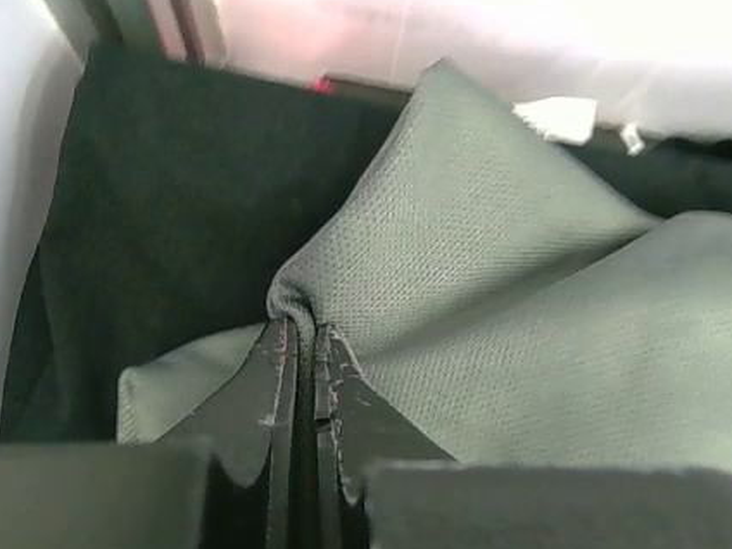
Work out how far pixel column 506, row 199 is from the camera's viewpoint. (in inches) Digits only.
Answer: 6.0
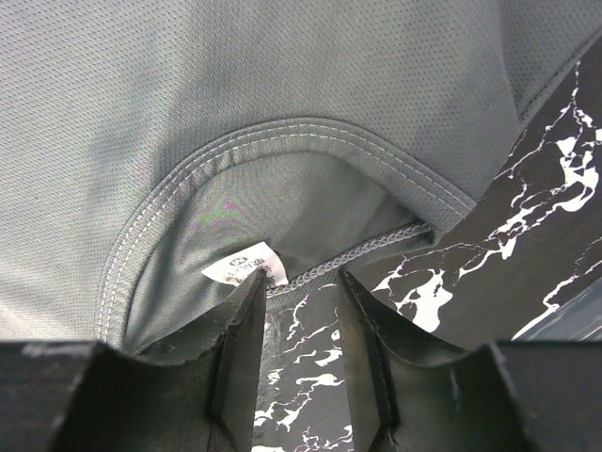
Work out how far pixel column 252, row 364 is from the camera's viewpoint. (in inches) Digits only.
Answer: 4.3
